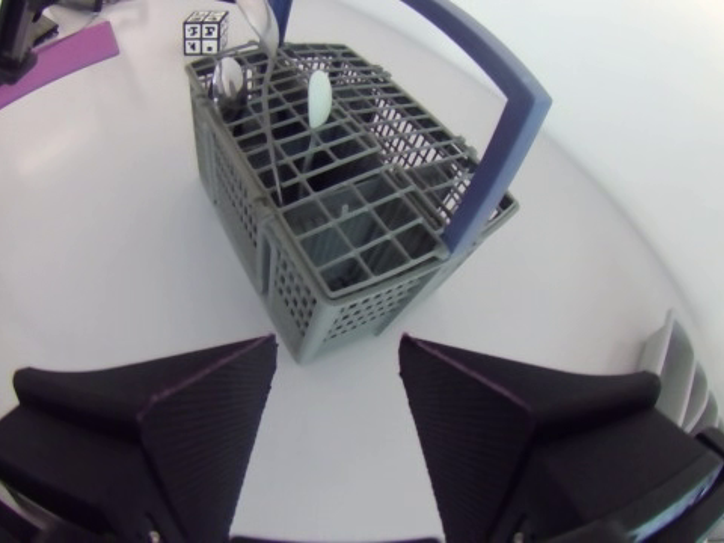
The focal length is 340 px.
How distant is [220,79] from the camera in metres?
0.183

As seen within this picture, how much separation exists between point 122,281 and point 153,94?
0.277 meters

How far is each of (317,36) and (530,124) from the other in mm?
580

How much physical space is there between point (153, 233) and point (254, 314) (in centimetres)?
11.8

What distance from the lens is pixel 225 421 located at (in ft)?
0.259

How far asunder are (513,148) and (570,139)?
0.563 metres

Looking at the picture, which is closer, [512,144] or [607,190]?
[512,144]

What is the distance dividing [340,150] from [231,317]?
0.143 m

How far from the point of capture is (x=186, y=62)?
0.394 m

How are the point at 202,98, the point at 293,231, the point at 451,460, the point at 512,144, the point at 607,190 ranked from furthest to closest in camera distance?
the point at 607,190 > the point at 202,98 > the point at 293,231 > the point at 512,144 > the point at 451,460

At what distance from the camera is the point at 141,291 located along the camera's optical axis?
0.227m

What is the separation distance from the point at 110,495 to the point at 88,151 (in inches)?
15.58

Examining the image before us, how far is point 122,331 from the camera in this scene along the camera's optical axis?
209mm

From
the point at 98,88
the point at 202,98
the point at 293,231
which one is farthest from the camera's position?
the point at 98,88

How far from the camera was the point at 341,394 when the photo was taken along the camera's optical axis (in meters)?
0.235

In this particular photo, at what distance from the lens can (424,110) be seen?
8.91 inches

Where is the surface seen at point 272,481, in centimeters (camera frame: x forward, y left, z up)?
(19.1, 5.7, -14.0)

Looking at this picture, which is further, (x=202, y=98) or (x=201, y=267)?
(x=201, y=267)

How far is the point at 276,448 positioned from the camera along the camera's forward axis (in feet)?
0.666

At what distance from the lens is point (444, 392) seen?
84 mm

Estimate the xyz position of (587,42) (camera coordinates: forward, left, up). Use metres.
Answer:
(0.392, -0.395, 0.379)

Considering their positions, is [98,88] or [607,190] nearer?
[98,88]

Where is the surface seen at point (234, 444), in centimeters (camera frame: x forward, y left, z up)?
(8.6, 3.6, -5.1)
